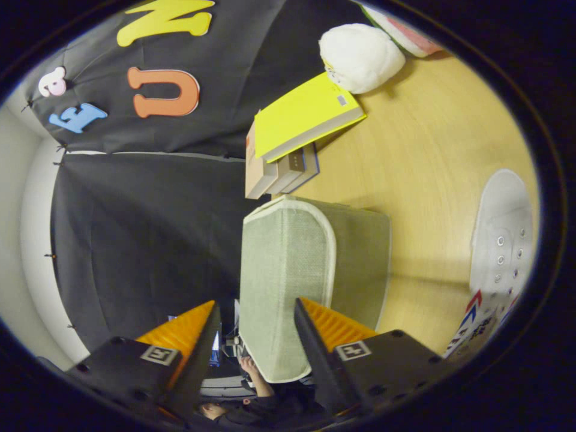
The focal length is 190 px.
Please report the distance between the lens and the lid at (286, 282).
Approximately 15.6cm.

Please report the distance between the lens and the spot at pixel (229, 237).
Approximately 90.6cm.

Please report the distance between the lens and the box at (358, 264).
Approximately 20.6cm.

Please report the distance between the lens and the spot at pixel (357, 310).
Approximately 19.7cm.

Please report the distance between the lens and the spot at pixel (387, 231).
Approximately 24.6cm.

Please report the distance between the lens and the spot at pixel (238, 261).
Approximately 91.9cm.

